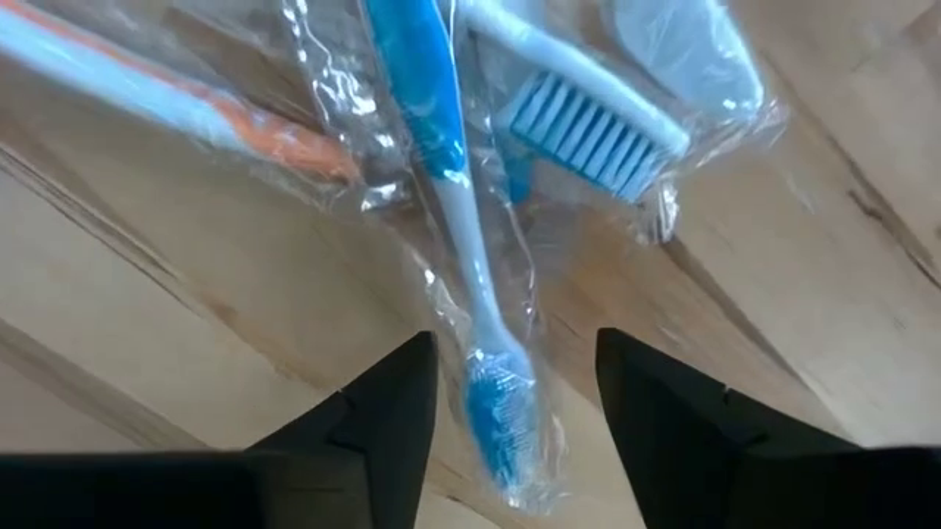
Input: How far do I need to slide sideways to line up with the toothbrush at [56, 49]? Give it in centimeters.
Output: left: 8.4
